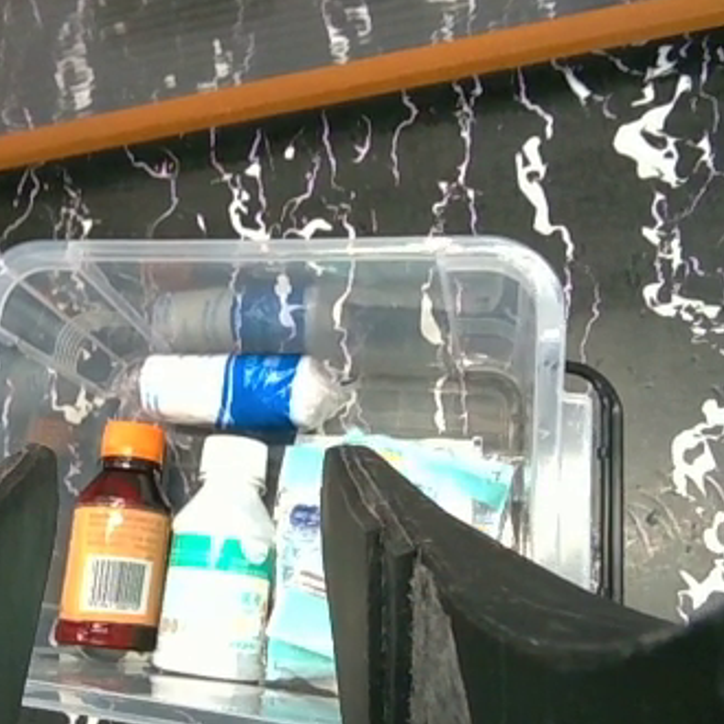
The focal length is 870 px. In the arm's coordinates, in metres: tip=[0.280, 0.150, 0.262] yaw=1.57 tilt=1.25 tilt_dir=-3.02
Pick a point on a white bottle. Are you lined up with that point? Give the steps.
White bottle: pixel (224, 532)
Spot straight below the gripper: (392, 589)
Offset right in the image ≈ -0.061 m
Offset up in the image ≈ 0.022 m
Image right, in the arm's axes = (cos(yaw), sin(yaw)) = (cos(1.57), sin(1.57)) = (0.001, 1.000)
Image up, in the arm's axes = (-sin(yaw), cos(yaw)) = (-1.000, 0.001)
Move = offset right × image right + offset up × image up = -0.061 × (0.001, 1.000) + 0.022 × (-1.000, 0.001) = (-0.022, -0.061) m
Target = tip + move = (0.280, 0.150) + (-0.022, -0.061) = (0.258, 0.089) m
Distance to move = √((-0.022)² + (-0.061)²) = 0.065 m
Lined up (within 0.02 m)? 0.065 ≥ 0.02, so no
